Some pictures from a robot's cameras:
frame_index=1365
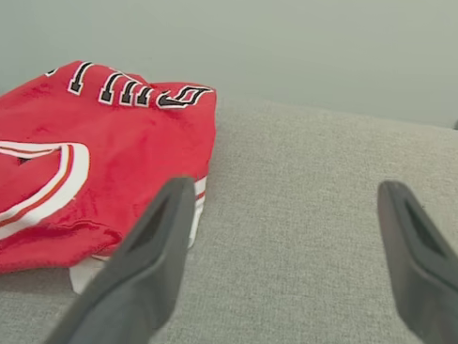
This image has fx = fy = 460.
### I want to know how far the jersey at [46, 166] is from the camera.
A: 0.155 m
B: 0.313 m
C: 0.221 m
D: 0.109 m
B

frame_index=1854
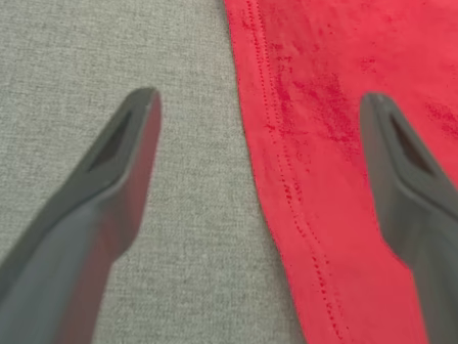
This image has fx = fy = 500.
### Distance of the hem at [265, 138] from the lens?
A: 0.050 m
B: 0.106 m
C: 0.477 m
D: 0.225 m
D

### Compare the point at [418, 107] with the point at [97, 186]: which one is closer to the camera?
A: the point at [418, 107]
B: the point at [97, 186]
B

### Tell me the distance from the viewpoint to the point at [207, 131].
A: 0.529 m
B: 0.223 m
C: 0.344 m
B

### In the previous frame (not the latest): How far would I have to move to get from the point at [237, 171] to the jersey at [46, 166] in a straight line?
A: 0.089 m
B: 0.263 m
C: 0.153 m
C

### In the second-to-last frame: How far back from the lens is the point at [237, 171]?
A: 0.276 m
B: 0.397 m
B

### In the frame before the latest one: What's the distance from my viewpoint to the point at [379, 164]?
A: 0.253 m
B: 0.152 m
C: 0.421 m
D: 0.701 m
C

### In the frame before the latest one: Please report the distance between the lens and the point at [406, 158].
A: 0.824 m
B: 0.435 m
B

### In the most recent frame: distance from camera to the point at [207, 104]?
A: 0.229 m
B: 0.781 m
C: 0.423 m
A

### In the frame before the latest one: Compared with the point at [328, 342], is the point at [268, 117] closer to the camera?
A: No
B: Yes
A

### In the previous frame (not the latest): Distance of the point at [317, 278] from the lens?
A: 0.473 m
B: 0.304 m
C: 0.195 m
B

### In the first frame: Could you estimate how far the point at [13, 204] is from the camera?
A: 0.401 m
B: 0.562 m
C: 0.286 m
C

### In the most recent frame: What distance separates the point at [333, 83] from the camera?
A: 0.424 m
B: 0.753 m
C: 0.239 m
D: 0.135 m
C

